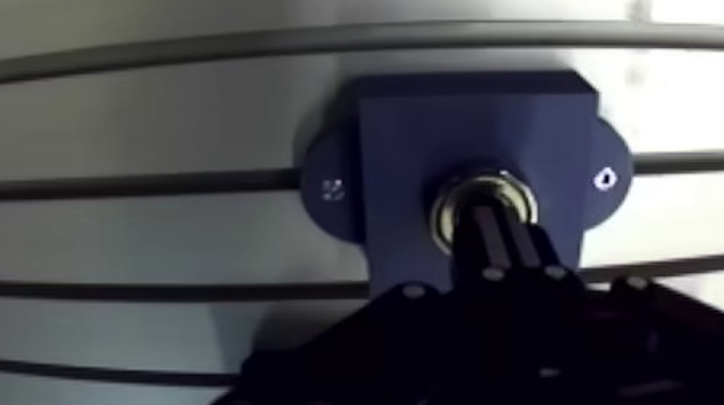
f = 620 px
the spot at pixel (127, 18) z-depth: 194mm
front-most of the spot at pixel (459, 158), the spot at pixel (239, 290): the spot at pixel (459, 158)
depth of the spot at pixel (10, 290): 255mm
